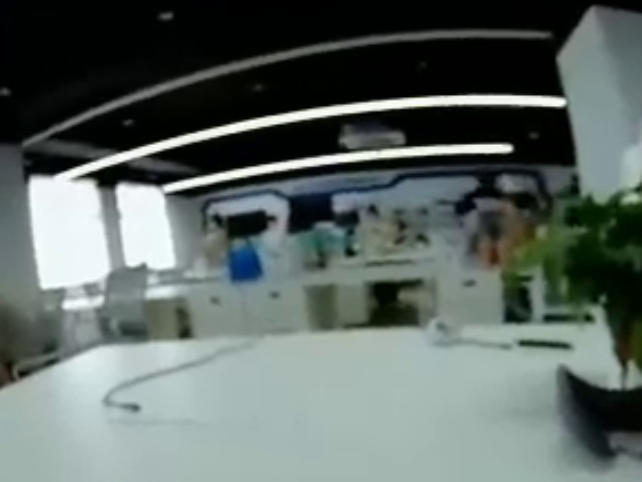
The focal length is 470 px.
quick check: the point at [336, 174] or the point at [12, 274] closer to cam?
the point at [12, 274]
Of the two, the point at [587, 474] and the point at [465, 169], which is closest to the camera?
the point at [587, 474]
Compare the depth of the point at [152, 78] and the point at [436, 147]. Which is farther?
the point at [436, 147]
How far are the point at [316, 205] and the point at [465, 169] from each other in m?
1.91 m
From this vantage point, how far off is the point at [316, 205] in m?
5.47 m
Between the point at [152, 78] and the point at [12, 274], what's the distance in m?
2.06 m
